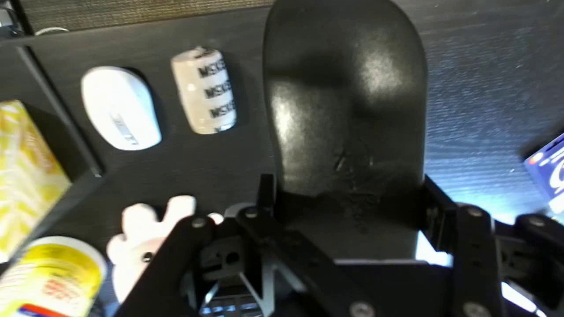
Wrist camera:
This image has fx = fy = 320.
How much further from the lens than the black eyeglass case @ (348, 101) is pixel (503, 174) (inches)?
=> 13.1
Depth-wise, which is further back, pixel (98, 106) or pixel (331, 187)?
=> pixel (98, 106)
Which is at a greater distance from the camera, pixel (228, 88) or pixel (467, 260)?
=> pixel (228, 88)
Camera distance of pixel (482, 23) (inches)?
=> 14.3
